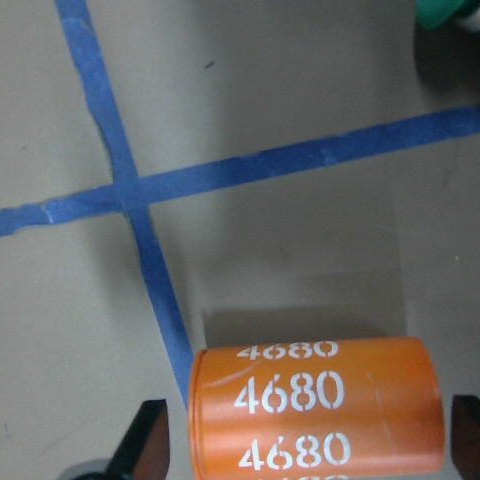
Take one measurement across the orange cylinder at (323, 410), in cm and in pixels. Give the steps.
True size ≈ 7.9 cm
Edge pixels: (189, 417), (441, 405)
Apparent size = √((441 - 189)² + (417 - 405)²) = 252 px
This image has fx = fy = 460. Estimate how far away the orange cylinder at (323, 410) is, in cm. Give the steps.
Depth = focal length × true size / apparent size = 460 × 7.9 / 252 = 14.4 cm
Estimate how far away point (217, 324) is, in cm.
18.3
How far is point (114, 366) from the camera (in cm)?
18.9
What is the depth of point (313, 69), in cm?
15.4
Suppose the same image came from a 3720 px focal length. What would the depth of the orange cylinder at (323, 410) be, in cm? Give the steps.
Depth = focal length × true size / apparent size = 3720 × 7.9 / 252 = 116.6 cm
